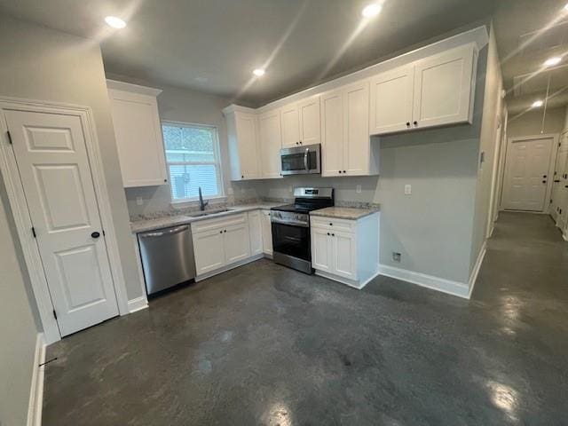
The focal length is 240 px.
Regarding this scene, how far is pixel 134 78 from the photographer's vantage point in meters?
3.27

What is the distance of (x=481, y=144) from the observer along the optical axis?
2.55 m

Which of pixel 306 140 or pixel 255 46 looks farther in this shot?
pixel 306 140

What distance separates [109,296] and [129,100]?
227 cm

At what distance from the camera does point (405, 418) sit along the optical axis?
146cm

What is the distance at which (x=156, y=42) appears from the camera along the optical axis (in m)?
2.46

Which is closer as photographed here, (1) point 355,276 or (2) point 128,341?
(2) point 128,341

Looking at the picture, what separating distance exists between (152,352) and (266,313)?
1.11m

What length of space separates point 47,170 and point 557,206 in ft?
30.1

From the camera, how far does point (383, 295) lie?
113 inches

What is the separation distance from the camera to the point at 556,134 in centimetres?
610

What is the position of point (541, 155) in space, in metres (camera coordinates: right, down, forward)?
(6.92, -1.54, 6.41)

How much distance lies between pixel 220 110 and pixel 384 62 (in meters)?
2.71

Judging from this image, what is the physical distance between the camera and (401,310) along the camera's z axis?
255cm

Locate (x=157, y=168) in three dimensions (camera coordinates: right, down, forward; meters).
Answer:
(-1.67, -0.59, 3.14)

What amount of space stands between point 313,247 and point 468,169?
1.99 metres

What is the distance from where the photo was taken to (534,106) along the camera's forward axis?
5914 millimetres

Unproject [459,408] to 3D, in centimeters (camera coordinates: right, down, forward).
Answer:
(110, 122, 149)

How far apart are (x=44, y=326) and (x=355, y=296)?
3196 mm

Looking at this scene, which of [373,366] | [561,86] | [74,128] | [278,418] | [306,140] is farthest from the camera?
[561,86]

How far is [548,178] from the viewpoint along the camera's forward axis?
6.45 m

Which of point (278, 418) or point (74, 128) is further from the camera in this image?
point (74, 128)

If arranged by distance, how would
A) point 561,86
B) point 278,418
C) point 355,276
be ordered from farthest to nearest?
point 561,86 > point 355,276 > point 278,418
